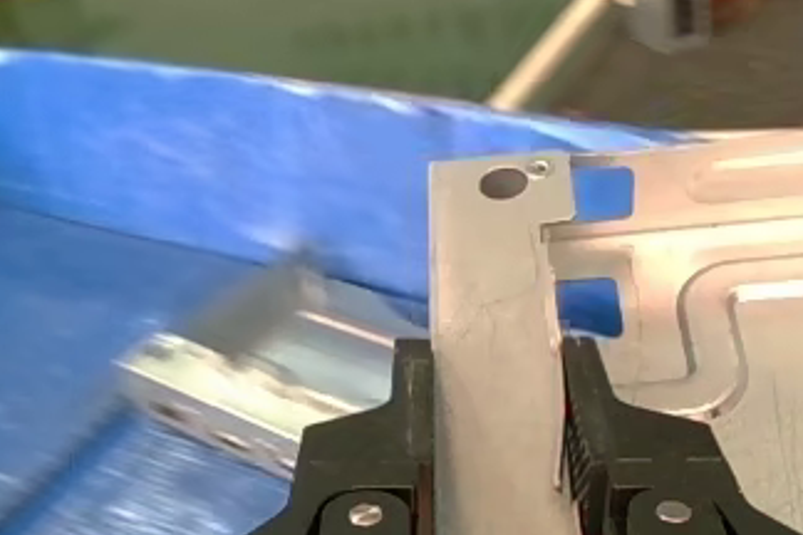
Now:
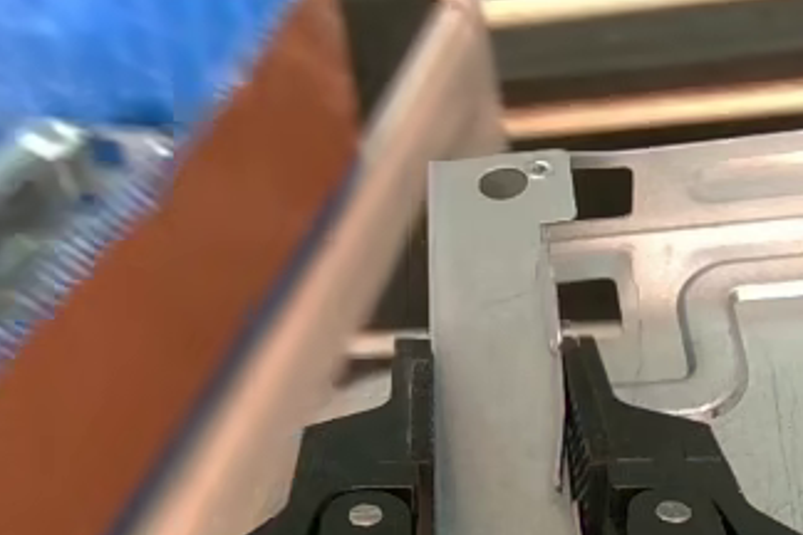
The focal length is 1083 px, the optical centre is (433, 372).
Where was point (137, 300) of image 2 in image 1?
out of view
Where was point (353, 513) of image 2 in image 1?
on the gripper
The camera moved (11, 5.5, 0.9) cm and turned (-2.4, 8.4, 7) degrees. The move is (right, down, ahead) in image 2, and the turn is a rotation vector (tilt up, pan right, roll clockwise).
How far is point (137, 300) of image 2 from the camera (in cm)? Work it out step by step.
Match in image 1: out of view, so can't triangulate
Depth by eye ~ 27.1 cm
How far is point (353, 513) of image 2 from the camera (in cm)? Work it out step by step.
Match in image 1: it moves with the camera, so can't triangulate
Depth by eye ~ 12.2 cm
